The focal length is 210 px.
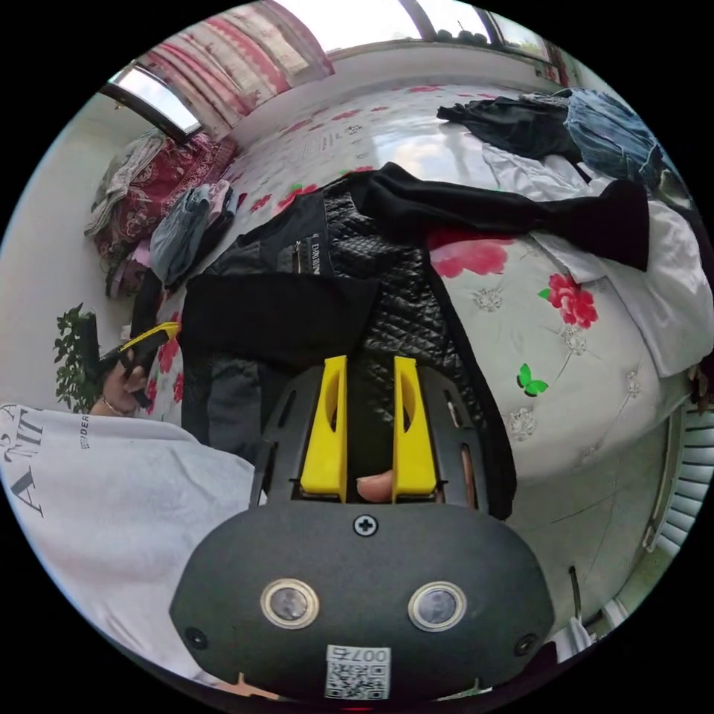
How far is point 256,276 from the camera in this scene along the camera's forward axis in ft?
1.427

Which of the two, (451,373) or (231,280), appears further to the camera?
(231,280)

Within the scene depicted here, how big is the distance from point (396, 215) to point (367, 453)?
15.68 inches

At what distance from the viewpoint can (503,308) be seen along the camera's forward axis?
0.880 ft

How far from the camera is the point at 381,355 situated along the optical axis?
30.4 centimetres

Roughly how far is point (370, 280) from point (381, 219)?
0.462ft

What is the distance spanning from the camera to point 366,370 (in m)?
0.310

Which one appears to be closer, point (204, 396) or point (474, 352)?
point (474, 352)

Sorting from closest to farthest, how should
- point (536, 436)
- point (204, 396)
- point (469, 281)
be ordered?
1. point (536, 436)
2. point (469, 281)
3. point (204, 396)

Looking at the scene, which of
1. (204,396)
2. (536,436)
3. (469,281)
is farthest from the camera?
(204,396)

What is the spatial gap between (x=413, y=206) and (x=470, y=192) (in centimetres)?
13.2

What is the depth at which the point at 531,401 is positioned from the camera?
0.741 ft

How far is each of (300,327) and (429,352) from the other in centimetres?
23.2

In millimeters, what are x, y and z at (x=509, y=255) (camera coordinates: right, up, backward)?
(265, 190, -275)

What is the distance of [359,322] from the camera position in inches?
12.96

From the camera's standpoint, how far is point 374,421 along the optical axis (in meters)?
0.289

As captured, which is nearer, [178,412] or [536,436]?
[536,436]

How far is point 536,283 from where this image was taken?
0.824ft

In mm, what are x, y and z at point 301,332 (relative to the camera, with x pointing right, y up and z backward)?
(-103, 59, -370)

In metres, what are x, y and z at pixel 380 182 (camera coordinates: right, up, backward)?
(0.049, 0.392, -0.346)

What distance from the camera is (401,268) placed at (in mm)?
315

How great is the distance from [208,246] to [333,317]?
762 mm

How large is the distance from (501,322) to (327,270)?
0.324m
